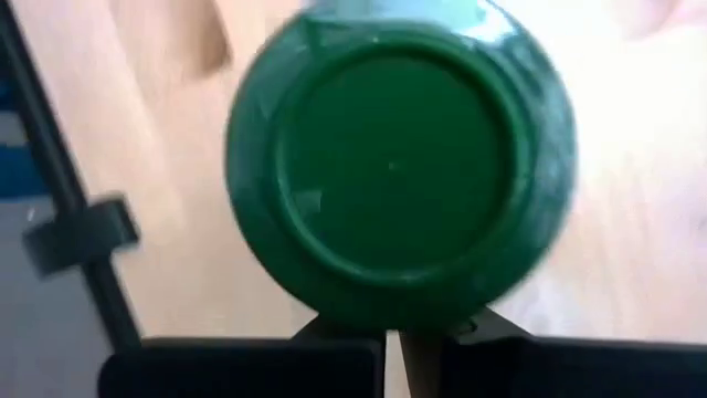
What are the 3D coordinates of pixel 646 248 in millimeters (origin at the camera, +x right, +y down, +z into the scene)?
(116, 18, 142)

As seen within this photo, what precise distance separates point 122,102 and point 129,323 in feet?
0.349

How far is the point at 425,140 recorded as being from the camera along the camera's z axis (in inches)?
2.08

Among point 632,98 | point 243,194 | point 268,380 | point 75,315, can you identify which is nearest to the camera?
point 268,380

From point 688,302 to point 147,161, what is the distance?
0.779 feet

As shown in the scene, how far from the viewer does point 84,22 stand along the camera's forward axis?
0.520 ft

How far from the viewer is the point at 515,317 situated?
5.99 inches

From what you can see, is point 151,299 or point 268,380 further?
point 151,299

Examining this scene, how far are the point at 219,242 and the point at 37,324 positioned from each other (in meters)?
1.339

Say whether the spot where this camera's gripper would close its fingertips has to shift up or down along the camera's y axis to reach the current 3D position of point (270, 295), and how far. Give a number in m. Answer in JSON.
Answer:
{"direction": "down", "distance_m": 0.024}

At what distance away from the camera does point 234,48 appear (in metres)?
0.152

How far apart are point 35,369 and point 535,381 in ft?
5.066

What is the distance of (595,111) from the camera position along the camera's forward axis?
13.8cm

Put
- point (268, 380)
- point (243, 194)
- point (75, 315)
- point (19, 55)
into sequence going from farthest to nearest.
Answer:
1. point (75, 315)
2. point (19, 55)
3. point (243, 194)
4. point (268, 380)

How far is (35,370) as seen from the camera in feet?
3.602

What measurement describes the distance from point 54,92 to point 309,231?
180 millimetres

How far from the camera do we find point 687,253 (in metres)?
0.141

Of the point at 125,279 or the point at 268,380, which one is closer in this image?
the point at 268,380

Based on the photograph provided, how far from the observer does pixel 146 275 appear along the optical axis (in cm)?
17.1

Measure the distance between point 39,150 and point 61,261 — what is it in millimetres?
54

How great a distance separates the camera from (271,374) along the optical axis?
0.120ft

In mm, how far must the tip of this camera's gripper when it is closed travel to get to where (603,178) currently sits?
97

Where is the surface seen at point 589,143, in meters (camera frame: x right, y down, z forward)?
(0.092, -0.023, 0.140)

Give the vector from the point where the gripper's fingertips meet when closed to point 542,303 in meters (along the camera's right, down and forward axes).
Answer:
(0.068, 0.024, 0.041)

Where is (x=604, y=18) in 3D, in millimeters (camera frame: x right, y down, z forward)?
(94, -69, 134)

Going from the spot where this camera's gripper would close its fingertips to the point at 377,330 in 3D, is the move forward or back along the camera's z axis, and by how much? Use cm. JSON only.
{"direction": "back", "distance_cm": 4.9}
